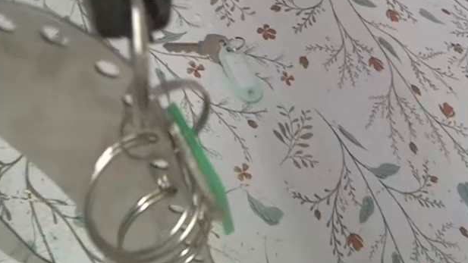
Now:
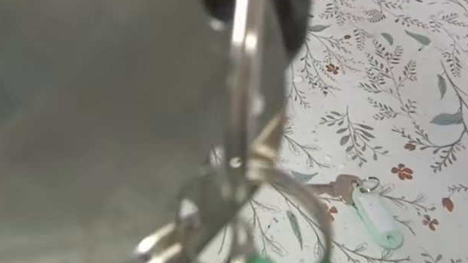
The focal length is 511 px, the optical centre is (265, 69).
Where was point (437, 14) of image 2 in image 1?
out of view
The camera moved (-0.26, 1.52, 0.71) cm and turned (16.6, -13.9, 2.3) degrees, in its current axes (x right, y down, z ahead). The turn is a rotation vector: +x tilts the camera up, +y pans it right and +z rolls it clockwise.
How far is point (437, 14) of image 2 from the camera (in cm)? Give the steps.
Same point in image 1: out of view, so can't triangulate
Estimated depth ≈ 62.0 cm
